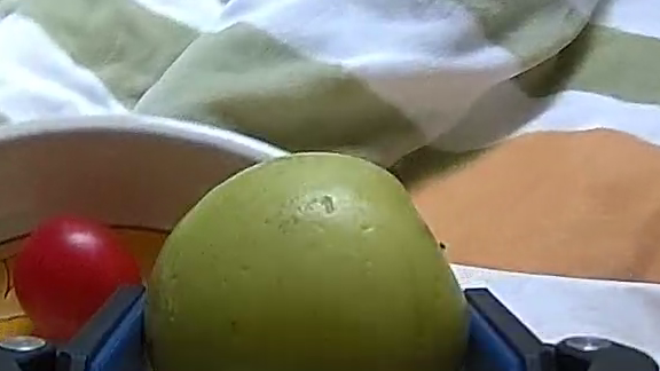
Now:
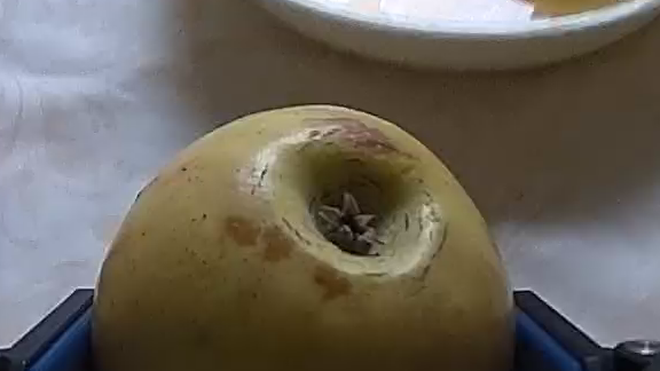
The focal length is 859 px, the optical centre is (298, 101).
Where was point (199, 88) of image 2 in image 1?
out of view
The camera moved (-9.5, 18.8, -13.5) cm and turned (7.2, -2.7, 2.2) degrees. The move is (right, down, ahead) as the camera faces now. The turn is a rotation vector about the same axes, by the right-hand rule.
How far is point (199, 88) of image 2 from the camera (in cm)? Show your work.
Match in image 1: out of view, so can't triangulate
Depth ≈ 25.8 cm
